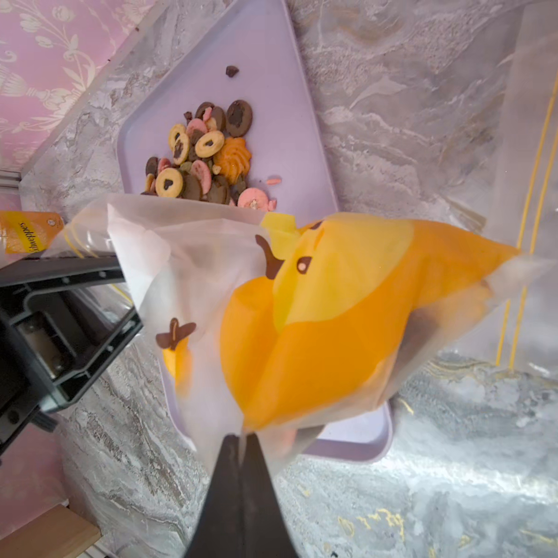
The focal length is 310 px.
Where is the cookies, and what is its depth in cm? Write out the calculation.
Location: (203, 150)
Endpoints: (196, 154), (223, 133)
Size in pixels = sqrt((223 - 196)^2 + (154 - 133)^2) = 34 px
Real size ≈ 3.1 cm
Distance = focal length * real size / size in pixels = 310 * 3.1 / 34 = 28.3 cm
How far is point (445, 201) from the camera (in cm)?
20.6
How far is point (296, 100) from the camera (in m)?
0.26
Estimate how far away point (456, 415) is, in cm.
21.2
